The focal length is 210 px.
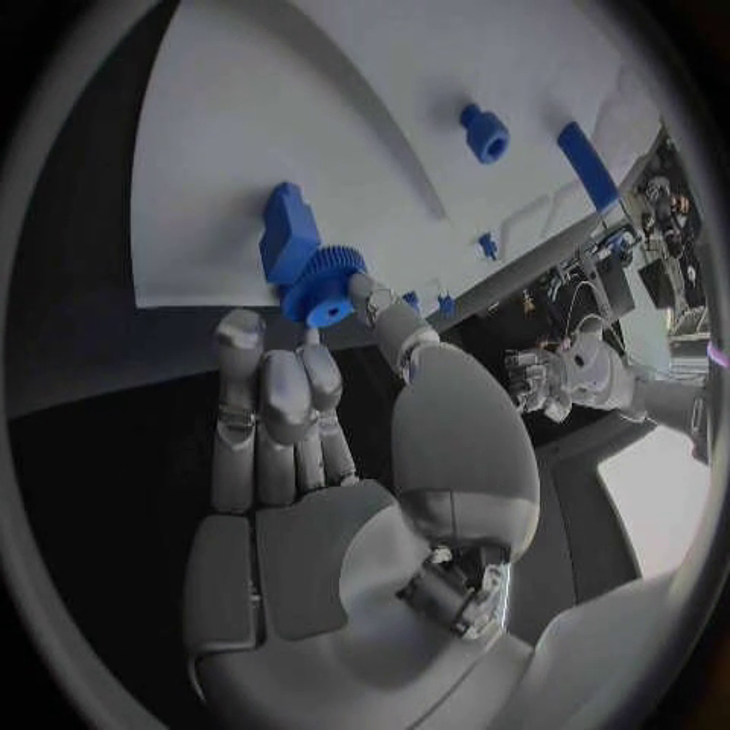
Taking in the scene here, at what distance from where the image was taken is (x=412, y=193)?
3.61 inches

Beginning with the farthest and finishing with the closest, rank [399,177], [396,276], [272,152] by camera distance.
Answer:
1. [396,276]
2. [399,177]
3. [272,152]

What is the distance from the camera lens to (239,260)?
90 millimetres

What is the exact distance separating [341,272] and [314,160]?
0.182ft

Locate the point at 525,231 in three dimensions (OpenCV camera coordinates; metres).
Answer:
(0.177, -0.113, 0.158)

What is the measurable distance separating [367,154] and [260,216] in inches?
1.92

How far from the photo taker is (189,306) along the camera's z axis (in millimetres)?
97

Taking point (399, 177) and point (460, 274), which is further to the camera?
point (460, 274)

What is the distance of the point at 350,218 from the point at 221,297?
0.085 meters

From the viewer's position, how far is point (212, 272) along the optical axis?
0.283 feet

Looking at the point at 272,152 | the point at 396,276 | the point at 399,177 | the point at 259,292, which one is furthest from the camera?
the point at 396,276

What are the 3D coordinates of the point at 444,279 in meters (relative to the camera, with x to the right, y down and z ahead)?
(0.103, -0.083, 0.227)

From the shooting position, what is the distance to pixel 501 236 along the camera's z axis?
0.167m

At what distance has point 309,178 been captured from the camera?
6.7cm

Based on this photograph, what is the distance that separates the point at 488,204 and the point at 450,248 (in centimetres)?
5.2

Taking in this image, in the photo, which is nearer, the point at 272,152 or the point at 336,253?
the point at 272,152

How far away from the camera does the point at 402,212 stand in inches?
4.04

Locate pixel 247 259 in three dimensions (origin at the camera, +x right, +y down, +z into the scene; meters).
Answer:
(-0.058, -0.043, 0.091)

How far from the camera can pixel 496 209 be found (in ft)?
0.396

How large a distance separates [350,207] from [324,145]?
33mm

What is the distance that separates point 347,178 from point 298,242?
38 mm

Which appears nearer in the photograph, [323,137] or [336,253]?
[323,137]

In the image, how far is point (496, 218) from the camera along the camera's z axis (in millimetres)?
134
